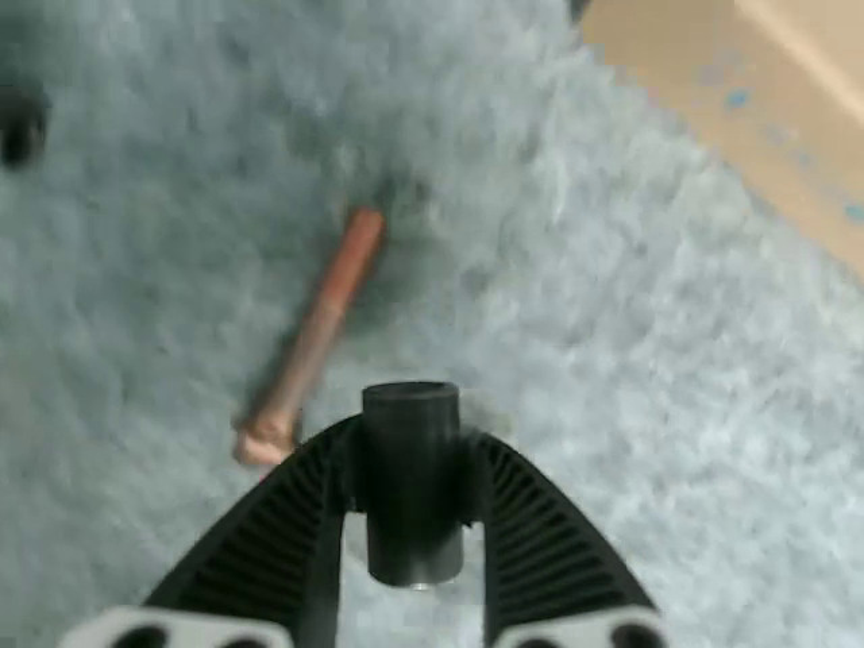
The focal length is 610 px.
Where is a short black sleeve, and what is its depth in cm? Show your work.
Pixel: (409, 479)
Endpoints: (359, 484), (481, 484)
Apparent size = 481 - 359 = 122 px
Real size: about 2.2 cm
Depth = focal length * real size / apparent size = 610 * 2.2 / 122 = 11.0 cm
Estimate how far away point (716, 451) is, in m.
0.18
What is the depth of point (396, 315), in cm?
17.4
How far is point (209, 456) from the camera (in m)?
0.17
